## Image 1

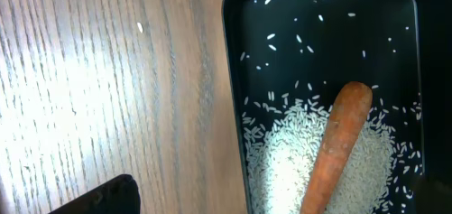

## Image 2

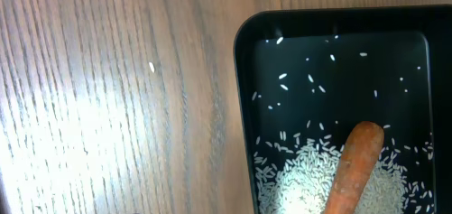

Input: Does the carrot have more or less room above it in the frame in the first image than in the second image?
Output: less
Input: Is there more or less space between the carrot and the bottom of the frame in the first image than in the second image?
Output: more
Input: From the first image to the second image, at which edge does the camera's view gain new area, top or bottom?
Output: top
